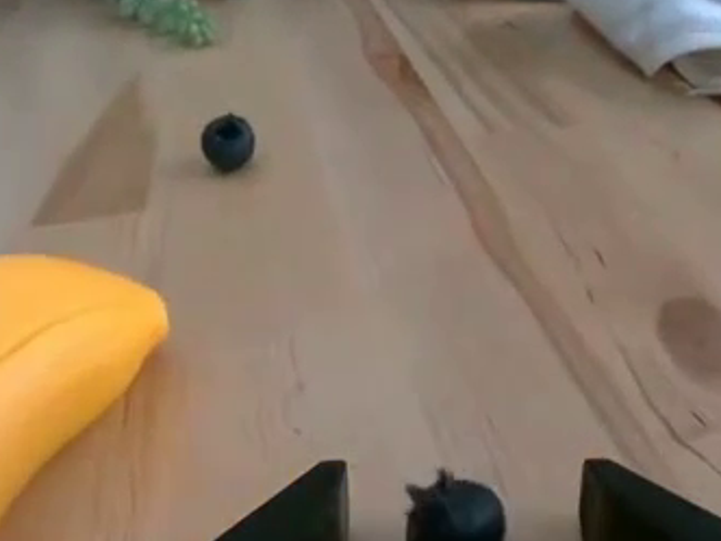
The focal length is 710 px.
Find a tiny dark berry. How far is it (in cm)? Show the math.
Location: (457, 526)
Endpoints: (407, 530), (504, 530)
Size in pixels = 504 - 407 = 97 px
Physical size ≈ 1.4 cm
Distance = focal length × physical size / size in pixels = 710 × 1.4 / 97 = 10.2 cm
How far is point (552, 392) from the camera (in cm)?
13.2
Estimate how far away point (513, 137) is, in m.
0.215
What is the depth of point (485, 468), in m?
0.118
